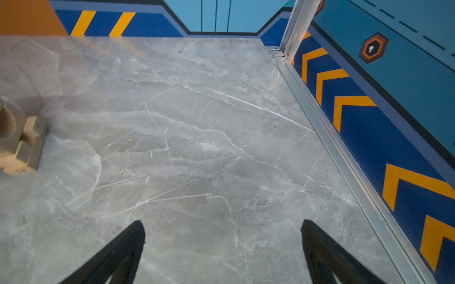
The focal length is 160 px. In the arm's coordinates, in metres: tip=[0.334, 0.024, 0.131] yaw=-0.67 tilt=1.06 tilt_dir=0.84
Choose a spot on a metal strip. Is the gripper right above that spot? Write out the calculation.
Metal strip: pixel (323, 126)
Where the gripper would land: (210, 240)
Offset right in the image ~ 0.230 m
Offset up in the image ~ 0.191 m
Image right, in the arm's axes = (cos(yaw), sin(yaw)) = (cos(-0.67), sin(-0.67)) = (0.784, -0.621)
Image up, in the arm's axes = (-sin(yaw), cos(yaw)) = (0.621, 0.784)
Move = offset right * image right + offset up * image up = 0.230 * (0.784, -0.621) + 0.191 * (0.621, 0.784) = (0.299, 0.007) m
Goal = tip + move = (0.334, 0.024) + (0.299, 0.007) = (0.633, 0.031) m
Length of the move = sqrt(0.299**2 + 0.007**2) = 0.299 m
Lined up (within 0.02 m)? 0.299 >= 0.02, so no
